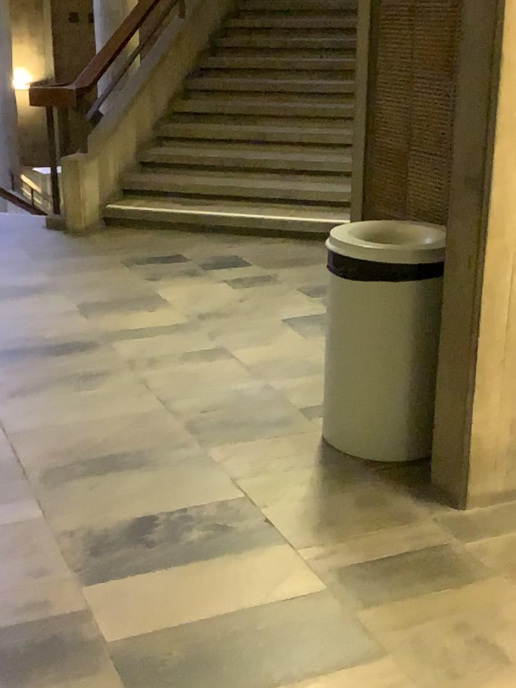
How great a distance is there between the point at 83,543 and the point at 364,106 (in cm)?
194

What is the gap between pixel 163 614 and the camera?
2.51m

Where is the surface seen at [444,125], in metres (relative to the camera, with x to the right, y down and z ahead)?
(0.66, -0.77, 3.54)

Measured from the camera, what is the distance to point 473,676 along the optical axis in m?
2.30

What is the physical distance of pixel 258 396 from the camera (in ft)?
12.8

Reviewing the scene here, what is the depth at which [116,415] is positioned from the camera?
12.2ft

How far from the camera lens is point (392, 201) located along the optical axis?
378 cm

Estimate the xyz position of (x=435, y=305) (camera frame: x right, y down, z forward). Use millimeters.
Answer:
(550, -119, 3140)

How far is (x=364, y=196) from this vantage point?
386 centimetres

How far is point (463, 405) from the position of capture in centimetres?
296

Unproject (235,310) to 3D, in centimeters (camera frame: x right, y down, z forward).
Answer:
(-11, -16, 492)

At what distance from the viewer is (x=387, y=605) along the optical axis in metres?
2.58

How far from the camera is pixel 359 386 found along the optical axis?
329 centimetres

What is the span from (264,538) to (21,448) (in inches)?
39.5
